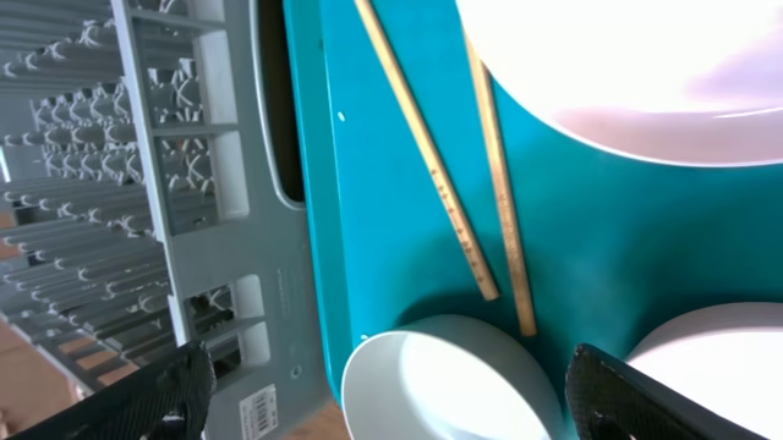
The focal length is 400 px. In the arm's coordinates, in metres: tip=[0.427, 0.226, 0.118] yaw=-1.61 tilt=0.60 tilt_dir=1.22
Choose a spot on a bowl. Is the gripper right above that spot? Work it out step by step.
Bowl: pixel (444, 380)
Going straight down, the gripper lands at: (526, 237)
Error right in the image ≈ -0.040 m
Error up in the image ≈ -0.098 m
Image right, in the arm's axes = (cos(yaw), sin(yaw)) = (cos(-1.61), sin(-1.61)) = (-0.039, -0.999)
Image up, in the arm's axes = (-sin(yaw), cos(yaw)) = (0.999, -0.039)
Move = error right * image right + error up * image up = -0.040 * (-0.039, -0.999) + (-0.098) * (0.999, -0.039) = (-0.096, 0.044) m
Goal = tip + move = (0.427, 0.226) + (-0.096, 0.044) = (0.331, 0.270) m
Length of the move = sqrt((-0.096)^2 + 0.044^2) = 0.106 m
Lined up (within 0.02 m)? 0.106 >= 0.02, so no
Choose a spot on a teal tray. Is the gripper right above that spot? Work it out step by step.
Teal tray: pixel (653, 237)
Going straight down, the gripper lands at: (526, 237)
Error right in the image ≈ 0.052 m
Error up in the image ≈ 0.009 m
Image right, in the arm's axes = (cos(yaw), sin(yaw)) = (cos(-1.61), sin(-1.61)) = (-0.039, -0.999)
Image up, in the arm's axes = (-sin(yaw), cos(yaw)) = (0.999, -0.039)
Move = error right * image right + error up * image up = 0.052 * (-0.039, -0.999) + 0.009 * (0.999, -0.039) = (0.007, -0.052) m
Goal = tip + move = (0.427, 0.226) + (0.007, -0.052) = (0.434, 0.174) m
Length of the move = sqrt(0.007^2 + (-0.052)^2) = 0.052 m
Lined up (within 0.02 m)? 0.052 >= 0.02, so no
